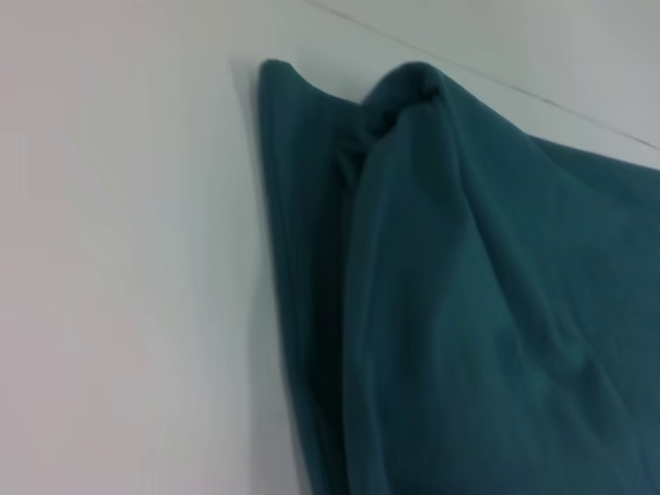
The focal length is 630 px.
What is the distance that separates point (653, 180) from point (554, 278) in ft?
0.605

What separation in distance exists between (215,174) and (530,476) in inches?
6.72

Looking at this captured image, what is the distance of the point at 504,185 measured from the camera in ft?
1.081

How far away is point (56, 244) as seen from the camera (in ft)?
0.656

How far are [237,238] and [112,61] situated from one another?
0.086 metres

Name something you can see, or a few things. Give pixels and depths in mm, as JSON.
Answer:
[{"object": "shirt", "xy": [464, 310], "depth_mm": 258}]

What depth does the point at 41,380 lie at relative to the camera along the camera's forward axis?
179 mm

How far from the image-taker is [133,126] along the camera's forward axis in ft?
0.782

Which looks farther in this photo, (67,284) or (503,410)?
(503,410)

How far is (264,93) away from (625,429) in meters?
0.228

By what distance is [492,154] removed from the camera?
32.4 cm

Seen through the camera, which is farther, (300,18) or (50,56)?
(300,18)

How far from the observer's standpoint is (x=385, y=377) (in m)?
0.229

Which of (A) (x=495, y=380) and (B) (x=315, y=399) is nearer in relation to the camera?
(B) (x=315, y=399)

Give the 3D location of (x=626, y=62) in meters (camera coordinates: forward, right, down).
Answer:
(0.558, 0.267, -0.167)

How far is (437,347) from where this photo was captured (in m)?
0.240

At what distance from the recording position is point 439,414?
229mm

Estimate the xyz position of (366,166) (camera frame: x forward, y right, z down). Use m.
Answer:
(0.261, 0.018, -0.035)
